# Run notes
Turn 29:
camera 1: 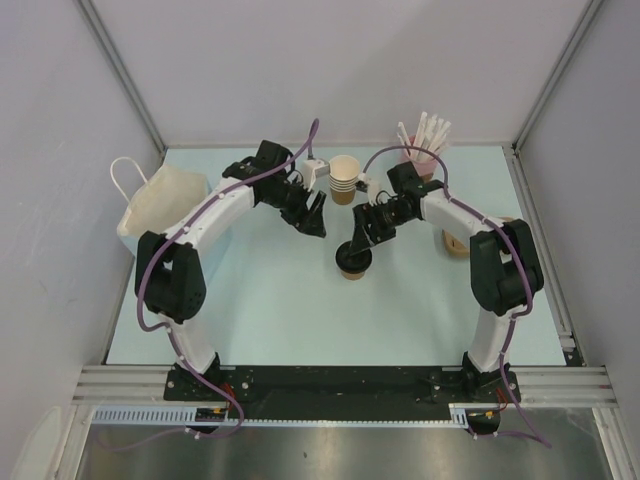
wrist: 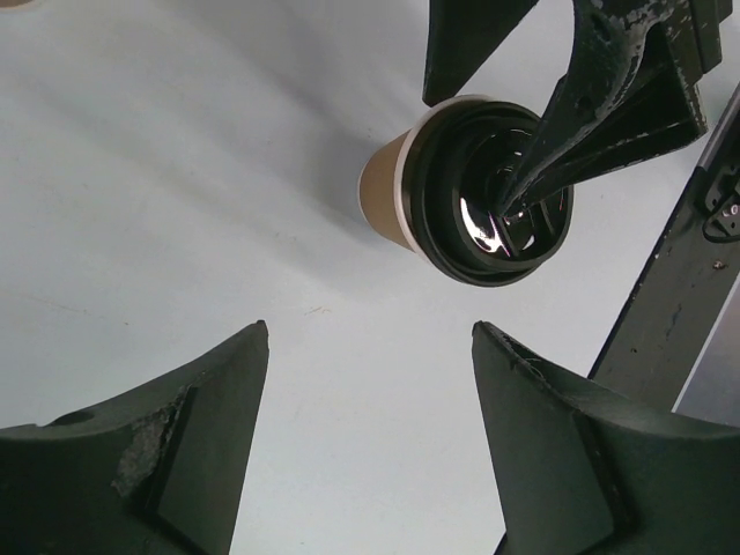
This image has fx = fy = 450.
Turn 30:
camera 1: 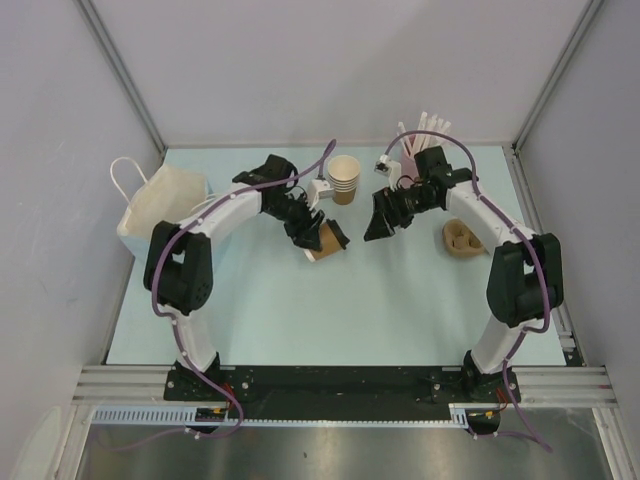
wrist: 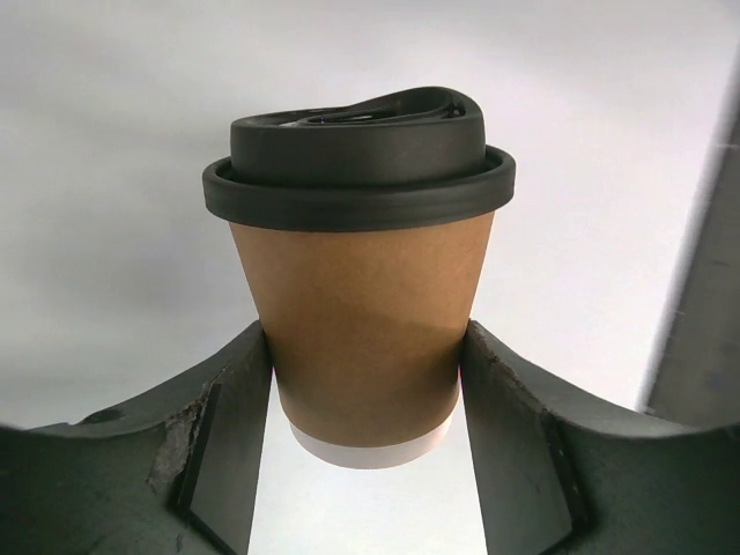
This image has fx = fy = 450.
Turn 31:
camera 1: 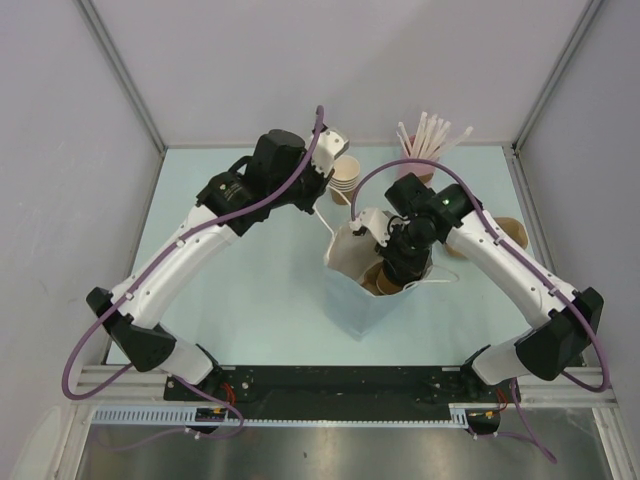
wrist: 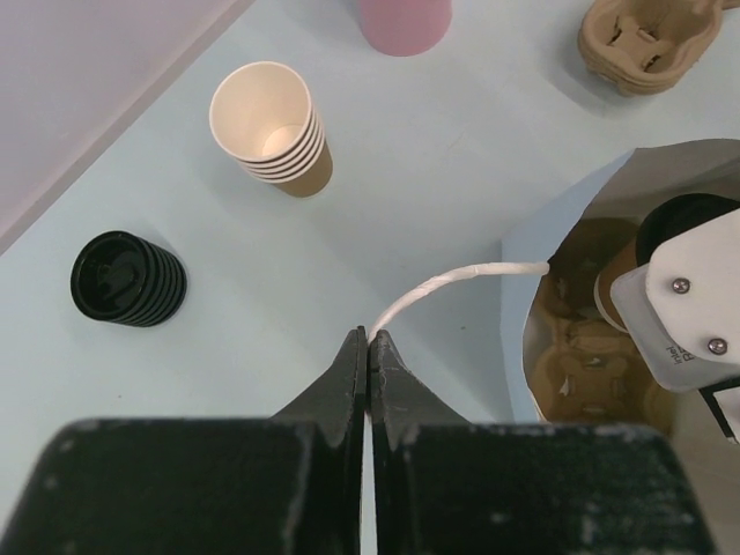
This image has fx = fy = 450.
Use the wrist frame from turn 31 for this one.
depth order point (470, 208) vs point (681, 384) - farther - Point (470, 208)
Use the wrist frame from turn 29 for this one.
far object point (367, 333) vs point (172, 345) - Point (367, 333)
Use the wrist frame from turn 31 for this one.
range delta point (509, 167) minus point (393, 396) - 15.2 inches
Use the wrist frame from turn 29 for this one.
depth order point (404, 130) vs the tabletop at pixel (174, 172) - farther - Point (404, 130)
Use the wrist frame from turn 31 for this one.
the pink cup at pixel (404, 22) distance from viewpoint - 18.1 inches
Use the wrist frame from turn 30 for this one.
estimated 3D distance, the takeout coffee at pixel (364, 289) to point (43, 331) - 6.9 inches
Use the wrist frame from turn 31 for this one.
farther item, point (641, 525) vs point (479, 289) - Point (479, 289)
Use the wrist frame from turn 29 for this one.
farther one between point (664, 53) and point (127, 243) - Point (127, 243)
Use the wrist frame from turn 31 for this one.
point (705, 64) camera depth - 18.1 inches
